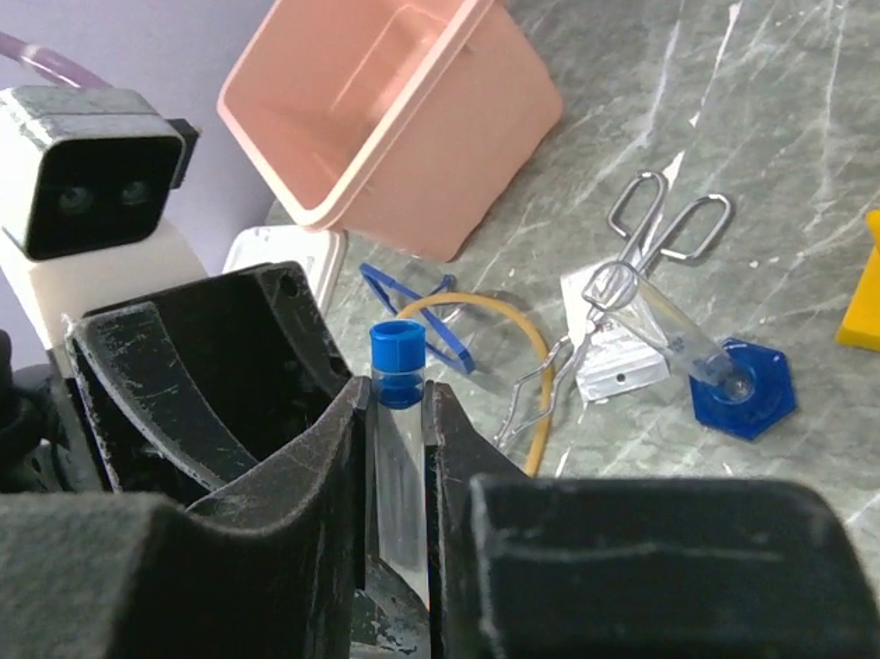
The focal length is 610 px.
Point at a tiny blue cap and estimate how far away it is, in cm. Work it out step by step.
Pixel: (398, 336)
Edges: (371, 346), (424, 346)
Size in pixels = 424 - 371 = 53 px
True size ≈ 1.2 cm
Depth = focal length * true size / size in pixels = 610 * 1.2 / 53 = 13.8 cm
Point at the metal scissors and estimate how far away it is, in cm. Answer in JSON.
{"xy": [649, 239], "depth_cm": 40.3}
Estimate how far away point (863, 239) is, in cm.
32.1
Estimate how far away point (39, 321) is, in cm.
16.6
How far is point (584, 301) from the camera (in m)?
0.421
